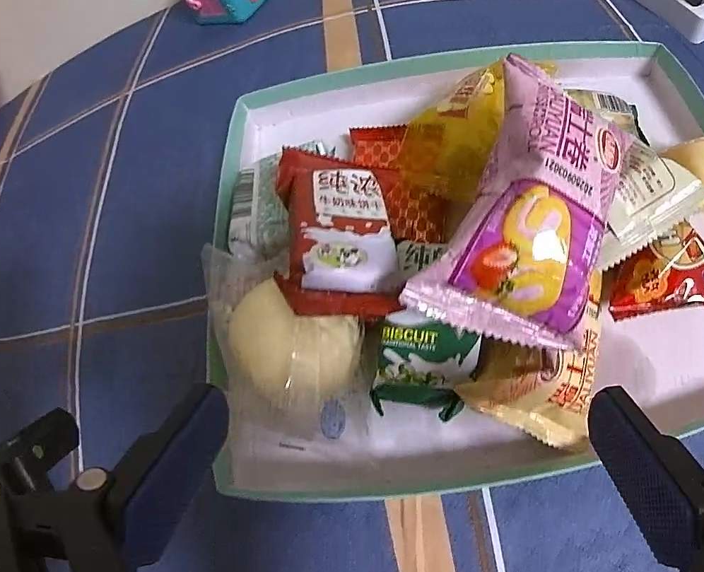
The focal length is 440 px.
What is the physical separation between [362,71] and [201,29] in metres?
0.233

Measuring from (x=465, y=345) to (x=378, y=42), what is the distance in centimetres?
23.8

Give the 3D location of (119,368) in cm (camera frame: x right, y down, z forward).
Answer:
(-14.5, 5.2, 23.8)

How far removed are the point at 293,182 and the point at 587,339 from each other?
0.452ft

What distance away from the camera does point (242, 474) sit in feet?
0.613

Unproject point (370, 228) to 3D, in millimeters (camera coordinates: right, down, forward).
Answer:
(7, -22, 170)

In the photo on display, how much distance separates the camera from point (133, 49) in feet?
1.253

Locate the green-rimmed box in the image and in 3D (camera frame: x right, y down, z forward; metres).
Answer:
[664,56], at (0.203, -0.151, 0.202)

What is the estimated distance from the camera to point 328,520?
0.598 ft

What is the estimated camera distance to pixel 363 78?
0.812ft

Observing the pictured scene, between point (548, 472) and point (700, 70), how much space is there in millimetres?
314

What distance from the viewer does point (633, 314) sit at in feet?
0.470

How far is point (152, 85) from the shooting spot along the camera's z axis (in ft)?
1.106

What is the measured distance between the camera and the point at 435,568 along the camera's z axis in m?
0.163

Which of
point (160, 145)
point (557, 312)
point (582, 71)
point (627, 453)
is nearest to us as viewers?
point (627, 453)

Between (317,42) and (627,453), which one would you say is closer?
(627,453)

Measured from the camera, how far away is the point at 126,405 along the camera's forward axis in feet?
0.748

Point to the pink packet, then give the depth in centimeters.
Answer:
[526,221], 12.1 centimeters

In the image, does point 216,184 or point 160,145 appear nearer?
point 216,184
